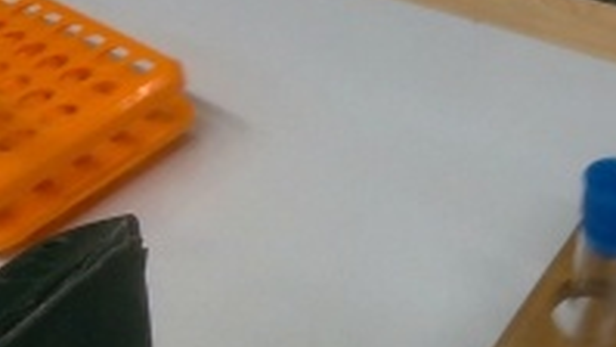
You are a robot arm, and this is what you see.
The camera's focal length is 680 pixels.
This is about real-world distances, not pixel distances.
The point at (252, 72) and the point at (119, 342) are 14.0in apart.
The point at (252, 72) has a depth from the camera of 16.8in.
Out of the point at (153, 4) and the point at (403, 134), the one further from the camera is the point at (153, 4).
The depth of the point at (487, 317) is 10.4in.
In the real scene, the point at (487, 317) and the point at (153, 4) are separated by 14.1in, point to point.
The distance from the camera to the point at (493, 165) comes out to 13.0in.
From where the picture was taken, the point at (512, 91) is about 14.6in away.
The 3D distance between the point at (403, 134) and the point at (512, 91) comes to 2.7in.
